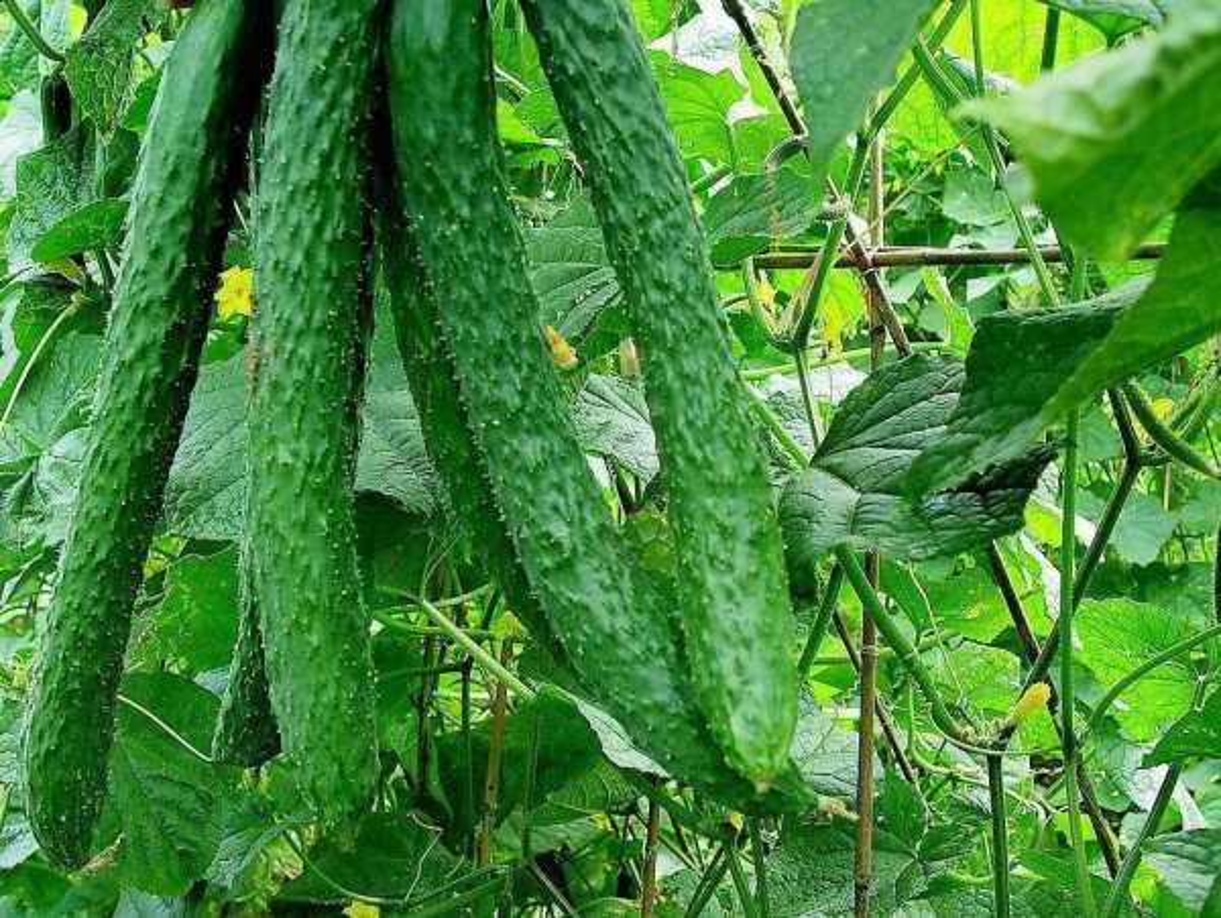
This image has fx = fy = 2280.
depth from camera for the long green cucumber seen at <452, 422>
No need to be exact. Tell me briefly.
The camera is separated from the long green cucumber seen at <452, 422> by 40 inches.
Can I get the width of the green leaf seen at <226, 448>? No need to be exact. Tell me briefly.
The real width of the green leaf seen at <226, 448> is roughly 5 inches.
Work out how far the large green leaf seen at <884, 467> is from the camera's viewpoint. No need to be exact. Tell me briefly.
The large green leaf seen at <884, 467> is at a depth of 44 inches.
